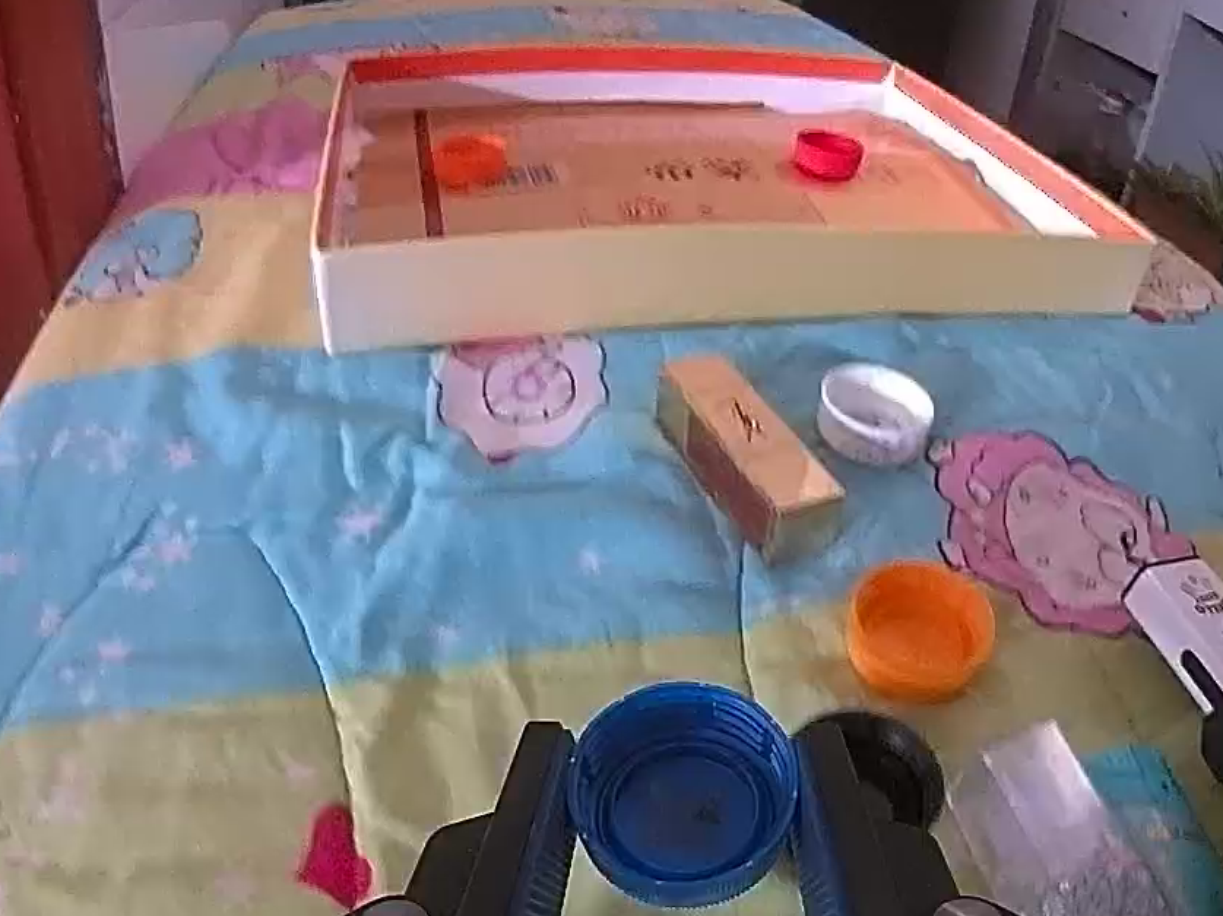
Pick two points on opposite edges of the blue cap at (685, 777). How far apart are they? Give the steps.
Real size ≈ 3.1 cm
Endpoints: (671, 907), (696, 683)
Size in pixels = √((696 - 671)² + (907 - 683)²) = 225 px
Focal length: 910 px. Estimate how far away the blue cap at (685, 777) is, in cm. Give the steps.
Distance from the camera = focal length × real size / size in pixels = 910 × 3.1 / 225 = 12.5 cm
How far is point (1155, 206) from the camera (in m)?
1.387
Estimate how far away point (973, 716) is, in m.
0.176
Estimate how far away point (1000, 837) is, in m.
0.144
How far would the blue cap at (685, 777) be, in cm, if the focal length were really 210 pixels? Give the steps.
Distance from the camera = focal length × real size / size in pixels = 210 × 3.1 / 225 = 2.9 cm
